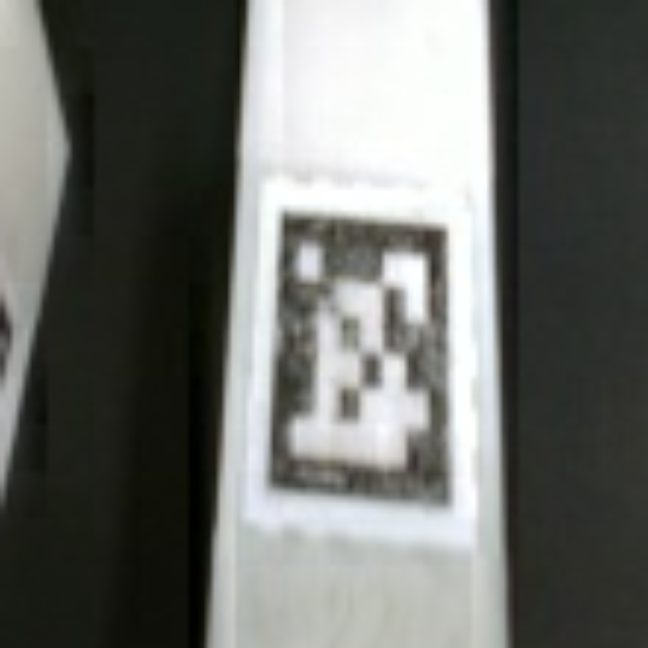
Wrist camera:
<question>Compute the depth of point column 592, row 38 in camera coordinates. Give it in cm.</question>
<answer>15.3 cm.</answer>
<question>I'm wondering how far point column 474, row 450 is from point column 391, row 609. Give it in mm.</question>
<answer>13 mm.</answer>
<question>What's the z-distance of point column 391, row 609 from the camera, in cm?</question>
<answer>9.3 cm.</answer>
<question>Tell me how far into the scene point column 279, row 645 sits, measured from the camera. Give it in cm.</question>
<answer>9.2 cm.</answer>
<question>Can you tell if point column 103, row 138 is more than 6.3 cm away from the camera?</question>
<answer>Yes.</answer>
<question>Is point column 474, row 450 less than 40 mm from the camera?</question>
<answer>No.</answer>
